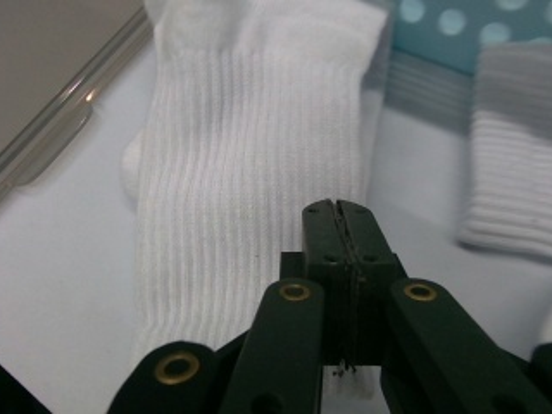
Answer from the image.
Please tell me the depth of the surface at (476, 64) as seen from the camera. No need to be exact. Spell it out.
Five inches
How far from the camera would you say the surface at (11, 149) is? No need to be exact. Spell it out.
Six inches
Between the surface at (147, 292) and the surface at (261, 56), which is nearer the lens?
The surface at (147, 292)
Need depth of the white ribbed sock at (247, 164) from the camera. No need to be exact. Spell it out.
Four inches
